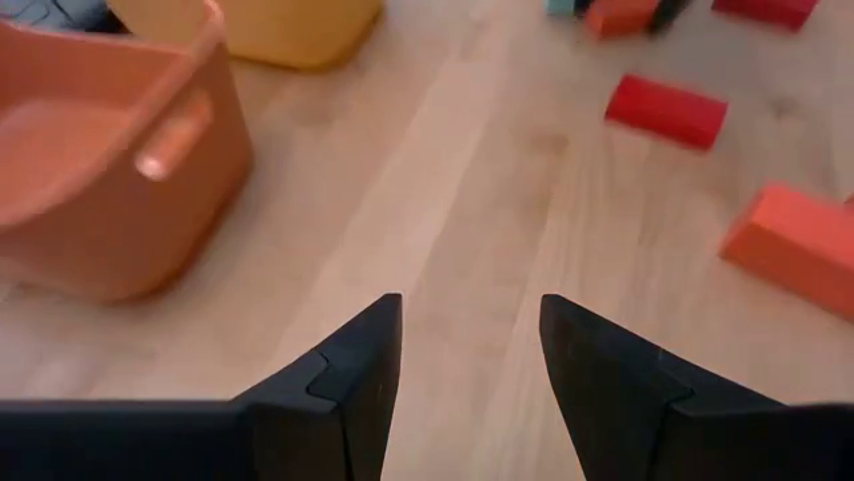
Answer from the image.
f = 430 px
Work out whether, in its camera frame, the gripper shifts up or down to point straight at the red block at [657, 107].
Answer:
Should be up.
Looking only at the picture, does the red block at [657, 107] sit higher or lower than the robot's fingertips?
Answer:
The red block at [657, 107] is higher in the picture.
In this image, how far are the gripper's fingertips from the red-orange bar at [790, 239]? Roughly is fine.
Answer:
Around 16 centimeters to the red-orange bar at [790, 239].
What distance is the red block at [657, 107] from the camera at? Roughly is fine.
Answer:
Approximately 24 centimeters.
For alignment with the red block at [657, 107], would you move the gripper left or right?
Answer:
From what I can see, right.
